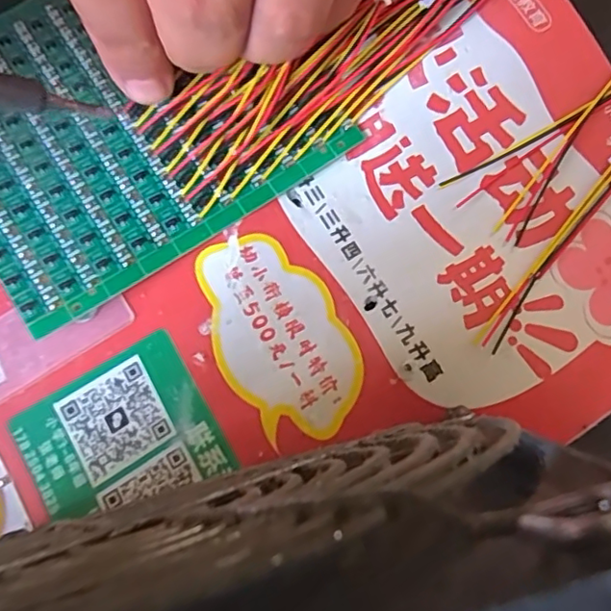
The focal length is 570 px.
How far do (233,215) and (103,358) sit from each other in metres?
0.05

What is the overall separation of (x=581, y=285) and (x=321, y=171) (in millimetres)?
81

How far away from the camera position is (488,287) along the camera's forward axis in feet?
0.48

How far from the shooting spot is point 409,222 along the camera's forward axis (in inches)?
6.27

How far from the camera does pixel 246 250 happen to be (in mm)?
166

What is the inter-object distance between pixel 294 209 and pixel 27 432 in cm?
8.9

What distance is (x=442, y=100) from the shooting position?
0.526ft

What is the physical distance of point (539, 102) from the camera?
0.512 ft

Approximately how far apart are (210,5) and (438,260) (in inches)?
3.15

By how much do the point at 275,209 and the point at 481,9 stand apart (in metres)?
0.09

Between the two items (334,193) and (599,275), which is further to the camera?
(334,193)

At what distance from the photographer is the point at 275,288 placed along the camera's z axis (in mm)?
163

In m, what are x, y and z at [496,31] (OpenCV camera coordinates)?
(0.058, -0.083, 0.159)

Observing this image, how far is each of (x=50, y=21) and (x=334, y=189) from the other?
0.10 m

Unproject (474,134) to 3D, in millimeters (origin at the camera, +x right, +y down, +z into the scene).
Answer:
(50, -51, 159)

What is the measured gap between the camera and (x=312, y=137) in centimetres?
16.6

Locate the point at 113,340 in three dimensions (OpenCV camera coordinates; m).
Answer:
(-0.048, 0.008, 0.169)

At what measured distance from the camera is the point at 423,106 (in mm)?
162

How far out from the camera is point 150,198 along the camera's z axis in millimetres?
170

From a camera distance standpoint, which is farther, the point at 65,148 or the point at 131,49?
the point at 65,148
